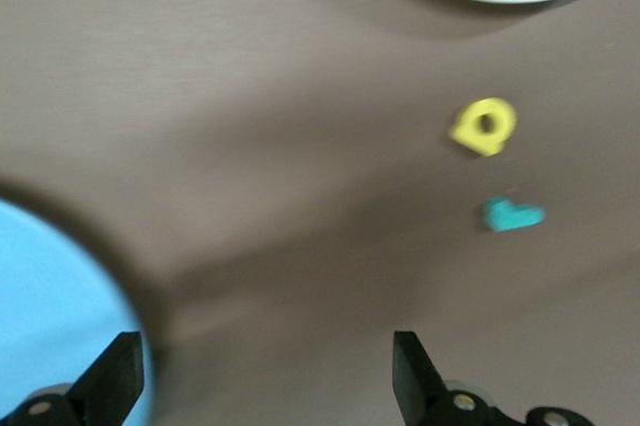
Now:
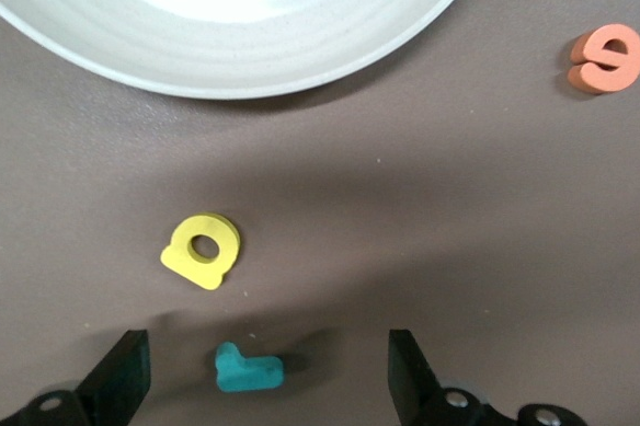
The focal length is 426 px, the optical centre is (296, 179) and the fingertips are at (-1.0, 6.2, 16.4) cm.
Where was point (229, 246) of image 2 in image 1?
[505, 124]
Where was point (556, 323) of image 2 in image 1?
out of view
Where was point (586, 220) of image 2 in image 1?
out of view
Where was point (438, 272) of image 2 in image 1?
out of view
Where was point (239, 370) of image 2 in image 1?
[506, 214]
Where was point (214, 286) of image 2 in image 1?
[490, 153]
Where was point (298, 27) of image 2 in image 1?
out of view
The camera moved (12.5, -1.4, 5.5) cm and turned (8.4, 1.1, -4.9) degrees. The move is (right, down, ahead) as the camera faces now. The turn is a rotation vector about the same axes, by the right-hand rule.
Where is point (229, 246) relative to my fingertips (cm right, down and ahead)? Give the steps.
Match in image 1: (505, 124)
Lens distortion: small
Corrected for the turn = (505, 124) rotated by (-8.4, -1.1, 4.9) degrees = (495, 204)
Disparity in x = 495 − 229 = 266 px
Pixels from centre = 495 − 296 = 199 px
Depth = (focal length × move right − pixels from centre × move ahead) / disparity = (426 × 12.5 − 199 × 5.5) / 266 = (5325 − 1094.5) / 266 = 4230.5 / 266 = 15.9 cm
Right of the camera = (x − centre x) × depth / focal length = (229 − 296) × 15.9 / 426 = -2.5 cm
Down from the camera = (y − centre y) × depth / focal length = (246 − 179) × 15.9 / 426 = 2.5 cm
Offset = (right, down, depth) − fingertips = (-2.5, 2.5, 15.9) − (-1.0, 6.2, 16.4) = (-1.5, -3.7, -0.5) cm
Between the fingers? no
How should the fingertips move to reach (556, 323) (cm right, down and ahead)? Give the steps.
Match in image 1: out of view, so can't triangulate
Depth by eye ≈ 18.0 cm
Right of the camera = (x − centre x) × depth / focal length = (556 − 296) × 18.0 / 426 = 11.0 cm
Down from the camera = (y − centre y) × depth / focal length = (323 − 179) × 18.0 / 426 = 6.1 cm
Offset = (right, down, depth) − fingertips = (11.0, 6.1, 18.0) − (-1.0, 6.2, 16.4) = (12.0, -0.1, 1.6) cm
Between the fingers? no
